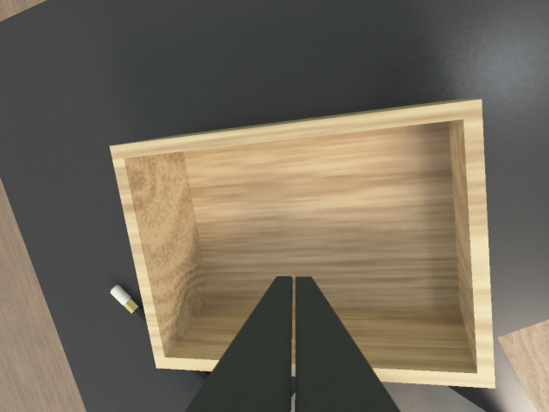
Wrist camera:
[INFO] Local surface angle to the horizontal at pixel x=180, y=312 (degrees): 90
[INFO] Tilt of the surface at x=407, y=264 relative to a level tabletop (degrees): 0
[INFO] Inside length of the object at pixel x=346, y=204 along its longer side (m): 0.15
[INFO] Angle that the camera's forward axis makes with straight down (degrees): 23
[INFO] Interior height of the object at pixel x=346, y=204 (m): 0.05
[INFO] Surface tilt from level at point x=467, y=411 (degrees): 90
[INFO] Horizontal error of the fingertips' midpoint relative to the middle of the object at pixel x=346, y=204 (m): 0.02
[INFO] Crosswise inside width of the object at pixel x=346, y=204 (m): 0.11
